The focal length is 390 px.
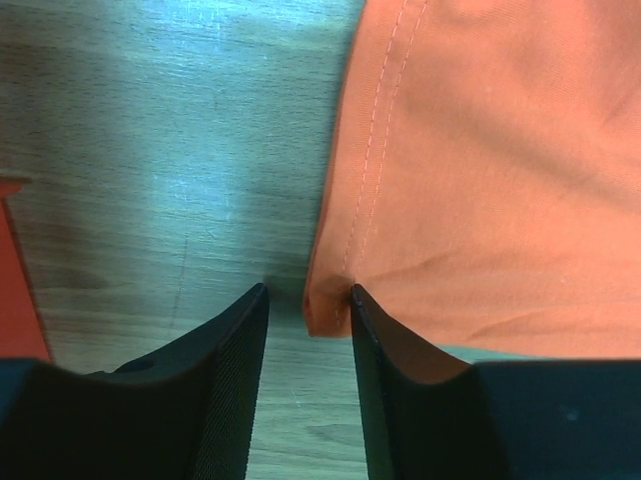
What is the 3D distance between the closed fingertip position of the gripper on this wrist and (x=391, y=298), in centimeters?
3.3

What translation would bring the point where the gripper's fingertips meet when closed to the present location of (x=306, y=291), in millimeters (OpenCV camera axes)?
(0, -1, 1)

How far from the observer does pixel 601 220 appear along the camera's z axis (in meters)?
0.14

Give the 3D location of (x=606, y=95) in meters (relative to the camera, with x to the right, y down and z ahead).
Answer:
(0.091, -0.048, 0.124)

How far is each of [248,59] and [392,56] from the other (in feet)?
0.14

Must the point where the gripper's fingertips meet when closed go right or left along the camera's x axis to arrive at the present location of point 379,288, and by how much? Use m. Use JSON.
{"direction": "right", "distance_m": 0.028}

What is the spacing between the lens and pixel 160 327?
6.25 inches

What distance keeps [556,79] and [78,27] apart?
147 mm

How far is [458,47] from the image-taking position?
0.387ft

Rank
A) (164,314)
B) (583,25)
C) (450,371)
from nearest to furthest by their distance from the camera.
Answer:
(450,371) < (583,25) < (164,314)

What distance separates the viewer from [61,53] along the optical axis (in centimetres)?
11.8

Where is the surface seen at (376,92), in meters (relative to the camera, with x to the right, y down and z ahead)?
(0.017, -0.048, 0.122)

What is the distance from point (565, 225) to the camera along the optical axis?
0.14 meters

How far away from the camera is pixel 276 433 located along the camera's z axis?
0.603 feet

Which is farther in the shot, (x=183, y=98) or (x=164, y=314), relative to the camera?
(x=164, y=314)

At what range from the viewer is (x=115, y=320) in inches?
6.18

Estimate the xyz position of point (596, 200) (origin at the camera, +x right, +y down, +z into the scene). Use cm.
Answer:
(9.8, -1.6, 13.9)

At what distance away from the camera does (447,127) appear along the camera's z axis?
0.13 meters

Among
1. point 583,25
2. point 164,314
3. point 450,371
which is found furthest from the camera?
point 164,314

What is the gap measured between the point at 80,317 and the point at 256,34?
127mm

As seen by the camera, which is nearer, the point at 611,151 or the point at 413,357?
the point at 413,357

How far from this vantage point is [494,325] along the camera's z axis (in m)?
0.16

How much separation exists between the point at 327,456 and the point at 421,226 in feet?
0.41

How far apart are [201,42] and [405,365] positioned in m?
0.11

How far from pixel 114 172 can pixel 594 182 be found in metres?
0.17

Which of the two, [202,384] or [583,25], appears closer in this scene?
[202,384]

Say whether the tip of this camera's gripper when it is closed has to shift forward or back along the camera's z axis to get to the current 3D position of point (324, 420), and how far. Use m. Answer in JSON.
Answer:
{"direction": "forward", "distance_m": 0.032}
